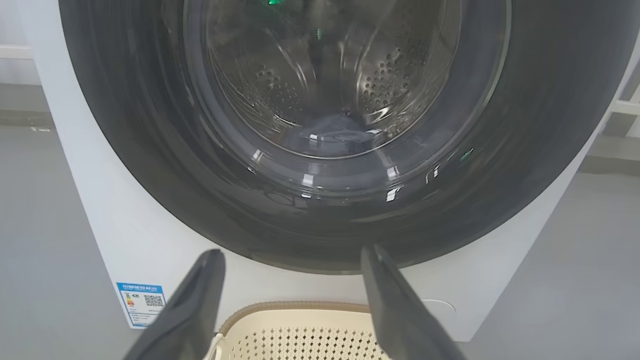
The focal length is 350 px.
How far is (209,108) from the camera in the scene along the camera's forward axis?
1.229 feet

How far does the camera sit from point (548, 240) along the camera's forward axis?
0.922m

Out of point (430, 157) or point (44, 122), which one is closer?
point (430, 157)

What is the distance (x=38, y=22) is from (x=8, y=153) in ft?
3.124

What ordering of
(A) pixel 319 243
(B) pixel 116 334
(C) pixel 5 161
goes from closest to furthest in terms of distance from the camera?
(A) pixel 319 243
(B) pixel 116 334
(C) pixel 5 161

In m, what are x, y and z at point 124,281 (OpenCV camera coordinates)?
(-0.284, 0.148, 0.477)

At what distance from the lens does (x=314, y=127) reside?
41.2 cm

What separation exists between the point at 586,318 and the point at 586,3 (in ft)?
2.225

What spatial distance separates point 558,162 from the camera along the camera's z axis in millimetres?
351

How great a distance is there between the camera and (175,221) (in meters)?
0.424

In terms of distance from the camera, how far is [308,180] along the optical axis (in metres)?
0.415

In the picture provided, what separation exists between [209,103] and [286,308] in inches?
11.54

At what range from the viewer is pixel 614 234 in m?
0.983

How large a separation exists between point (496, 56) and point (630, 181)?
1398 mm

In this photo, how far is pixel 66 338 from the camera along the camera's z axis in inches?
20.76

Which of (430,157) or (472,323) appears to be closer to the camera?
(430,157)

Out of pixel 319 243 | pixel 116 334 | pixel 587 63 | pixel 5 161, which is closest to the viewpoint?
pixel 587 63

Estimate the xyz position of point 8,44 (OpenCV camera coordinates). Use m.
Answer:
(-1.024, -0.451, 1.105)

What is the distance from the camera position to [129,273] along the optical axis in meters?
0.469

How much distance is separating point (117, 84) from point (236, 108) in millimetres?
119

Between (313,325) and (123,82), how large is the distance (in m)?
0.394

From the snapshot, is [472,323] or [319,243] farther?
[472,323]

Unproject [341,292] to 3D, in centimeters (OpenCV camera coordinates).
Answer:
(3.2, 16.8, 49.9)
